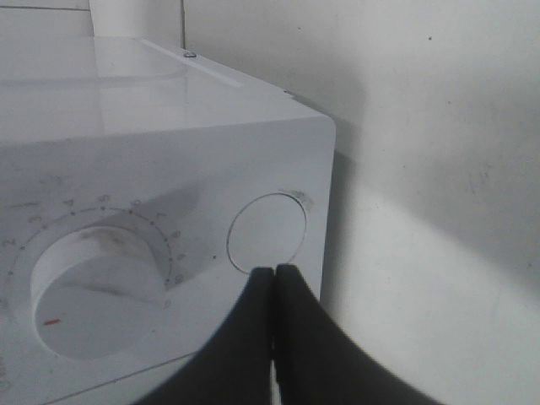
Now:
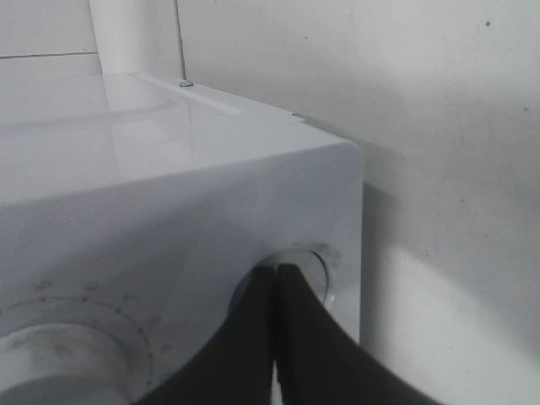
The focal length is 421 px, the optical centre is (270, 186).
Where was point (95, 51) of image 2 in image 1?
[87, 9]
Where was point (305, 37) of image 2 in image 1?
[299, 27]
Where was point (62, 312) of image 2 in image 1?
[115, 219]
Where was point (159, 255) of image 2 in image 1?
[183, 186]
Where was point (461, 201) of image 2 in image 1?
[403, 166]
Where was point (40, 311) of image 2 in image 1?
[100, 217]
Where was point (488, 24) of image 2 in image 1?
[430, 38]
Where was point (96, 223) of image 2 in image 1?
[143, 158]
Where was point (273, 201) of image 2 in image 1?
[267, 155]
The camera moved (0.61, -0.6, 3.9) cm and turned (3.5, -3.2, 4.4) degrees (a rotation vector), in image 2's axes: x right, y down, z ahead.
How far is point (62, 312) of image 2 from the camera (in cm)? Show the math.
Same point in image 1: (115, 219)
Lens distortion: small
Corrected for the turn = (115, 219) rotated by (-3.5, 3.2, -4.4) degrees = (144, 255)
Disparity in x = 144 - 62 = 82 px
Pixels from centre = 144 - 270 = -126 px
Depth = (focal length * move right - pixels from centre * move ahead) / disparity = (421 * 0.61 - (-126) * 3.9) / 82 = (256.81 - (-491.4)) / 82 = 748.21 / 82 = 9.1 cm
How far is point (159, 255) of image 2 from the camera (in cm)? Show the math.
Same point in image 1: (183, 186)
Lens distortion: small
Corrected for the turn = (183, 186) rotated by (-3.5, 3.2, -4.4) degrees = (208, 217)
Disparity in x = 208 - 159 = 49 px
Pixels from centre = 208 - 270 = -62 px
Depth = (focal length * move right - pixels from centre * move ahead) / disparity = (421 * 0.61 - (-62) * 3.9) / 49 = (256.81 - (-241.8)) / 49 = 498.61 / 49 = 10.2 cm
